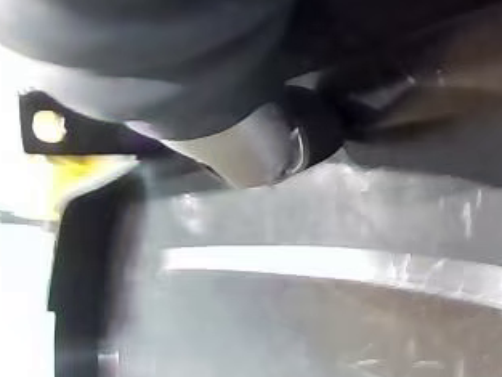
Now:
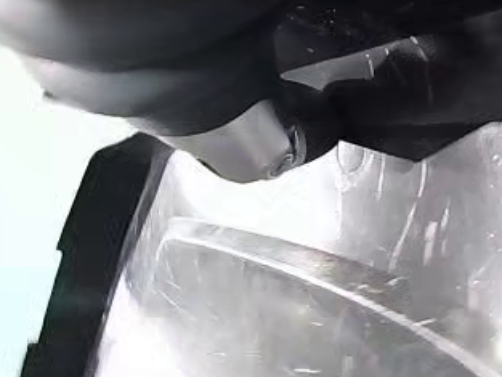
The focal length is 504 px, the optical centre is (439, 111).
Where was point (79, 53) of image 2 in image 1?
on the gripper
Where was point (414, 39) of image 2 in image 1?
moved
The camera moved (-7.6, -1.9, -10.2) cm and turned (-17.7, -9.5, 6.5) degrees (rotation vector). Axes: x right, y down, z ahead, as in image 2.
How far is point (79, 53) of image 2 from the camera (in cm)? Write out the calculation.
Match in image 1: it moves with the camera, so can't triangulate
Depth by eye ~ 6.9 cm
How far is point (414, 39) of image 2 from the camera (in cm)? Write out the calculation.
Match in image 1: it moved, so can't triangulate
Depth by eye ~ 11.4 cm
